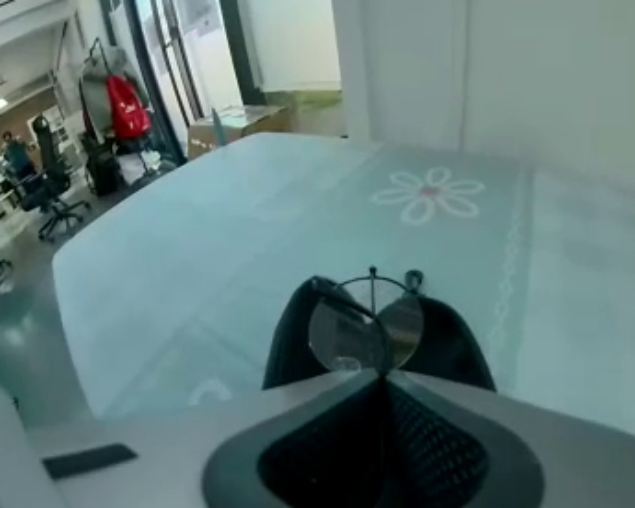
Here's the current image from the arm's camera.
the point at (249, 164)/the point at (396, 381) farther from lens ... point at (249, 164)
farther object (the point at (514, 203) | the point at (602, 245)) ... point at (514, 203)
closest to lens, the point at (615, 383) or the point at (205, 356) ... point at (615, 383)
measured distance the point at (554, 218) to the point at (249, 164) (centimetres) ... 54.1
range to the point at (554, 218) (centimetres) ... 25.5
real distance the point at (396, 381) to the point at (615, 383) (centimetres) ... 19.0
